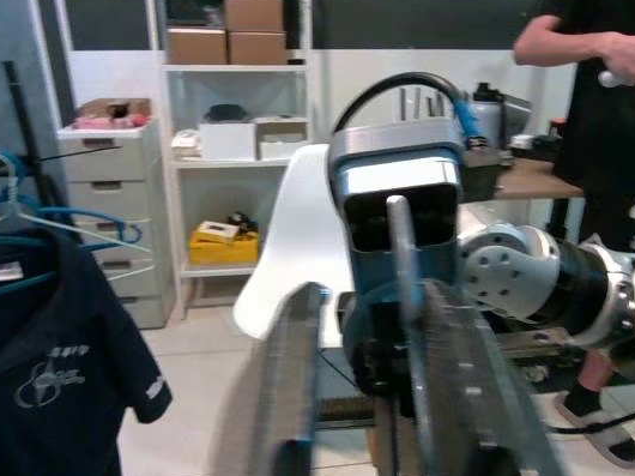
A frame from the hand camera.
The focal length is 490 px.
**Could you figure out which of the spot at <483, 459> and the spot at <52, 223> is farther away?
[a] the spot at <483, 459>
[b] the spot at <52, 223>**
[b] the spot at <52, 223>

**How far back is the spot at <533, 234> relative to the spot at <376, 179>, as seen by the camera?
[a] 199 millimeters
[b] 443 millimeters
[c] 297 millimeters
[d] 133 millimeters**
[d] 133 millimeters

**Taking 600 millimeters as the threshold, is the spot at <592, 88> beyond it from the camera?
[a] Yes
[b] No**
[a] Yes

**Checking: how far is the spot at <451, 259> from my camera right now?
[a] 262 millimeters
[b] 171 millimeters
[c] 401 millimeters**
[b] 171 millimeters

